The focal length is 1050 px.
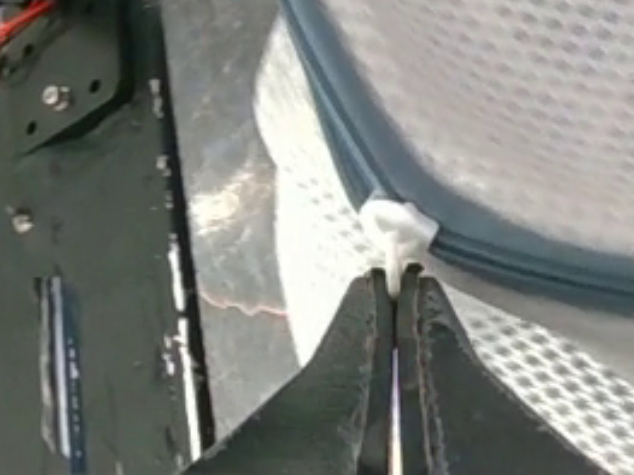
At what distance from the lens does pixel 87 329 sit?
1.350ft

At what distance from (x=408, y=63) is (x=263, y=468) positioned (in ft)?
0.27

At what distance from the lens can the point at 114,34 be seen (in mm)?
432

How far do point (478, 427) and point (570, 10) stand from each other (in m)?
0.09

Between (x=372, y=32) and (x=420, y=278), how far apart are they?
0.04 meters

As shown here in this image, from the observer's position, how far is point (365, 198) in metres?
0.14

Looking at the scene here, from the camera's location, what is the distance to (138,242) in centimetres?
40.5

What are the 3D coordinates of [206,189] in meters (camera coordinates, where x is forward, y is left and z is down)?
(0.391, 0.040, -0.018)

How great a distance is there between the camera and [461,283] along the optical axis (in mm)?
141

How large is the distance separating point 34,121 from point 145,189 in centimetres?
7.8

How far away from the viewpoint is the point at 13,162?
18.27 inches

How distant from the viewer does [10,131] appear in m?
0.47

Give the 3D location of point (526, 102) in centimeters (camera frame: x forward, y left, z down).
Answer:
(14.7, -3.0, -1.9)

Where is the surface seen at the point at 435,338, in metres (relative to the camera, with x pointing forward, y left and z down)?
(0.114, -0.013, 0.011)

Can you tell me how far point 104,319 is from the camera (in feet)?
1.33

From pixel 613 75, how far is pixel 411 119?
1.26 inches

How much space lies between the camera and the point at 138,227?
16.00 inches
